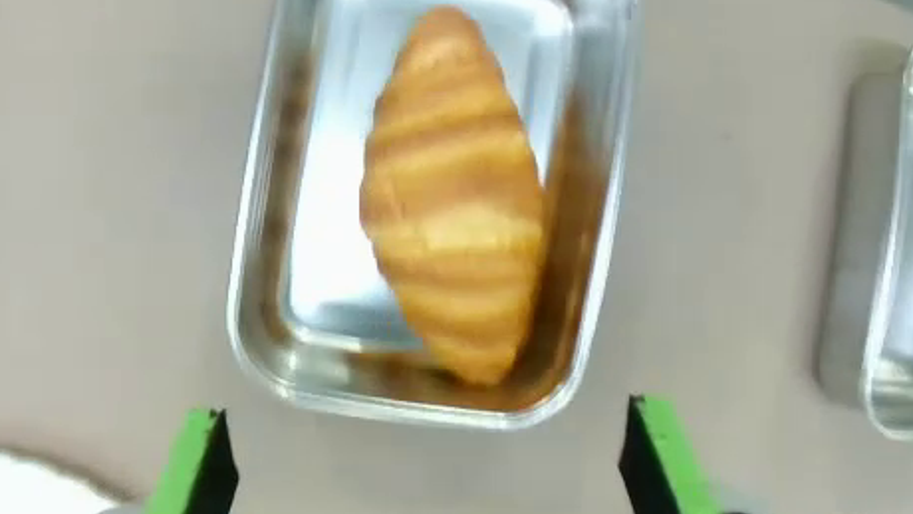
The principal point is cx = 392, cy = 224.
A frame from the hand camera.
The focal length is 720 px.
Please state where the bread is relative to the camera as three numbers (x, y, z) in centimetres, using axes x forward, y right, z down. (24.7, 2.0, -1.3)
